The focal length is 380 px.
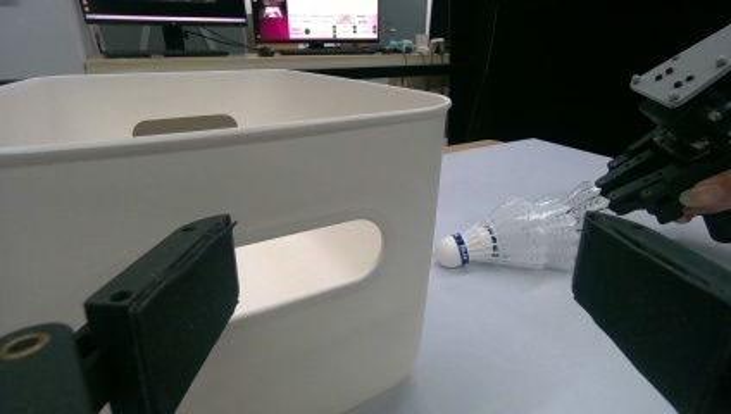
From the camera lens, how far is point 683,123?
257 mm

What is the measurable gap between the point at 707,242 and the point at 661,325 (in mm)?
378

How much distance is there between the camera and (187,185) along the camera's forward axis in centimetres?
10.1

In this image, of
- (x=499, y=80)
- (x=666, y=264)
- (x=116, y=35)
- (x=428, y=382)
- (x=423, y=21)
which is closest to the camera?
(x=666, y=264)

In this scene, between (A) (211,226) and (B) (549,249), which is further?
(B) (549,249)

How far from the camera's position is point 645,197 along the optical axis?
282 mm

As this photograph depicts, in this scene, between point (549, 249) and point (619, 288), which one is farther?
point (549, 249)

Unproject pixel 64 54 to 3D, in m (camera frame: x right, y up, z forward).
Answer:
(-0.894, 0.453, 1.101)

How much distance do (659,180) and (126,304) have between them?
1.125ft

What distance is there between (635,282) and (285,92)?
0.303 meters

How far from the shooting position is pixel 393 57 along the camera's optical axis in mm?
1566

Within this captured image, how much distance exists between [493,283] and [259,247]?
0.198 meters

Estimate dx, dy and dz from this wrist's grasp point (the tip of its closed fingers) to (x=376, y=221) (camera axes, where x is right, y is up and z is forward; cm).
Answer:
(-0.6, 0.2, 2.9)

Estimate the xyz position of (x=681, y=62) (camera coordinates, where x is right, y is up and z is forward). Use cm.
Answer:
(22.1, 10.1, 26.0)

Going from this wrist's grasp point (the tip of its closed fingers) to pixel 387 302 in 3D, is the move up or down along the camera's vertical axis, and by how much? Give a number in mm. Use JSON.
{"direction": "down", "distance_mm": 34}

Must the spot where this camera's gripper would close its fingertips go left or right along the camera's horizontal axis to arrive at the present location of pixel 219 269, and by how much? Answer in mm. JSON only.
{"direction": "left", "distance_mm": 42}

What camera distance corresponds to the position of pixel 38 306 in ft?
0.315

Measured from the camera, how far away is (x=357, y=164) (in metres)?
0.127

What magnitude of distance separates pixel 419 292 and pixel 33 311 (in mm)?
138

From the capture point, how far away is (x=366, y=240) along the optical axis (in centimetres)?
26.5

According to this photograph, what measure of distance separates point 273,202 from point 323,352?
0.238 feet

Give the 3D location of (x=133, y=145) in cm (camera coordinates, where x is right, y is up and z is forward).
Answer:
(-5.7, 1.5, 9.1)

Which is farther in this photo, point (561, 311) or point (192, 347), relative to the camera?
point (561, 311)

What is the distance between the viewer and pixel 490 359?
220mm

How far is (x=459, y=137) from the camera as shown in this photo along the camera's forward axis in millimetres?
1611

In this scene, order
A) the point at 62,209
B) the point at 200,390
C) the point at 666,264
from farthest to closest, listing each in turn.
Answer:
1. the point at 200,390
2. the point at 62,209
3. the point at 666,264

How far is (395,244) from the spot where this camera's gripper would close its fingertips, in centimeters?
4.0
